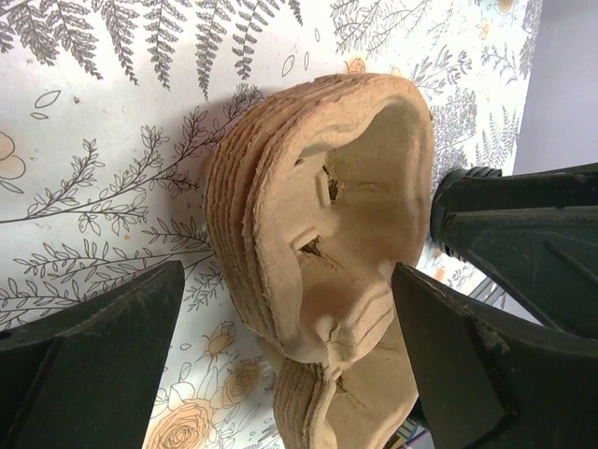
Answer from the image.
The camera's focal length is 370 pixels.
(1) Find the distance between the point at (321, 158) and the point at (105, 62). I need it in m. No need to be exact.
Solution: ~0.10 m
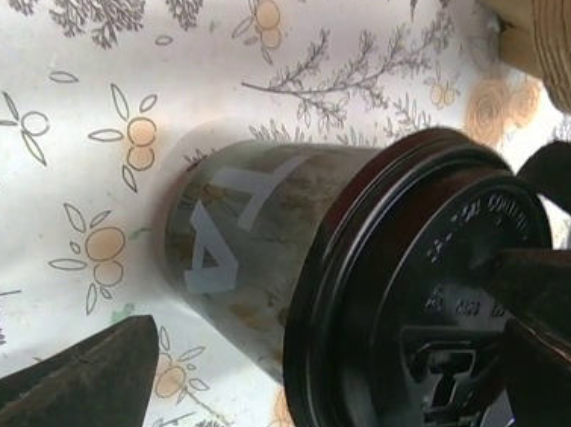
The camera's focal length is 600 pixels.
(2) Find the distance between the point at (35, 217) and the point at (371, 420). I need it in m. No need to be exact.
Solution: ~0.11 m
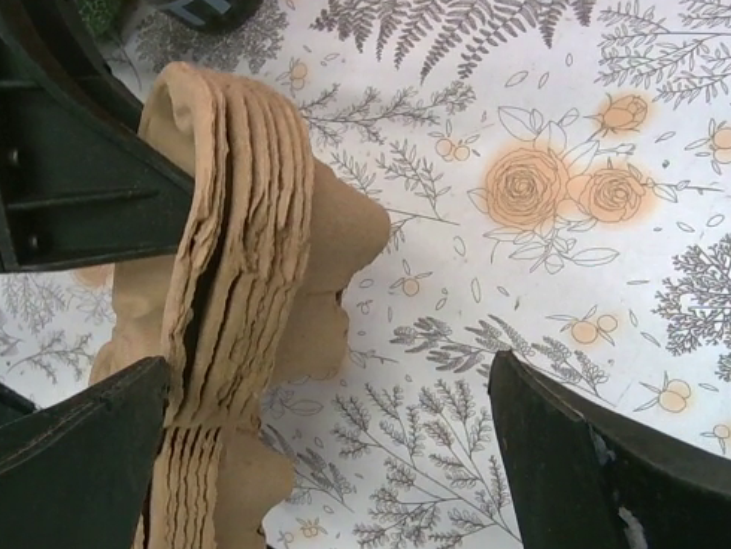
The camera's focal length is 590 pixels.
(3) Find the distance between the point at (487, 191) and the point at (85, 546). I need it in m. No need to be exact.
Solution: ~0.26 m
